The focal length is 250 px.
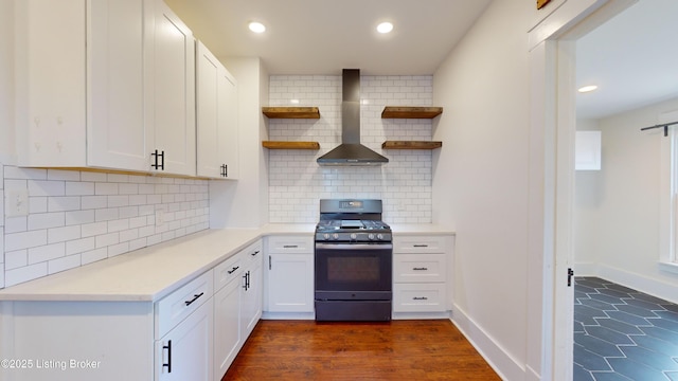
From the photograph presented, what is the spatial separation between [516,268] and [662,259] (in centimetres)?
319

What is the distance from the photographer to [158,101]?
150 centimetres

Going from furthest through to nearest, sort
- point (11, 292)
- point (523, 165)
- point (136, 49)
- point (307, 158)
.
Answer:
point (307, 158)
point (523, 165)
point (136, 49)
point (11, 292)

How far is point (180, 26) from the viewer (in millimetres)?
1707

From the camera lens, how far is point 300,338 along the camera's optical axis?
2.25 metres

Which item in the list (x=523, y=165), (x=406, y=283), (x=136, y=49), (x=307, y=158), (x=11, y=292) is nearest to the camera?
(x=11, y=292)

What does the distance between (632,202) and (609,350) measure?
2.50m

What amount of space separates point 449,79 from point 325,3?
1493 millimetres

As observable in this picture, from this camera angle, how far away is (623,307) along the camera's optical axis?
9.25 ft

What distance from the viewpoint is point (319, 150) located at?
3.14 meters

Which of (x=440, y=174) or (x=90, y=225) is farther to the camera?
(x=440, y=174)

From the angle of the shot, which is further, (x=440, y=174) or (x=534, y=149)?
(x=440, y=174)

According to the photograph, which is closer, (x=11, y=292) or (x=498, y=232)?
(x=11, y=292)

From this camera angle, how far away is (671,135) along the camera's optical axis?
3014mm

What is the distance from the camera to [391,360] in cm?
197

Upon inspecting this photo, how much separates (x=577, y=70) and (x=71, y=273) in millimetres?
4178

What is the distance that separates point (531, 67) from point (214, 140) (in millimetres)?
2331

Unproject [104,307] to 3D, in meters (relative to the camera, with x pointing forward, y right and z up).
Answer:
(1.01, -0.94, -0.47)

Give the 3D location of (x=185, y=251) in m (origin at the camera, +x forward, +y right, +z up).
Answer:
(1.71, -1.03, -0.41)

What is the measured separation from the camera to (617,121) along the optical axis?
359 centimetres

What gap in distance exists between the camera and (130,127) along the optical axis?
50.8 inches

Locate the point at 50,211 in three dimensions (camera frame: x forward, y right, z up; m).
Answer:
(1.22, -1.39, -0.10)

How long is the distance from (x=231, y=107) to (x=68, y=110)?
149 cm
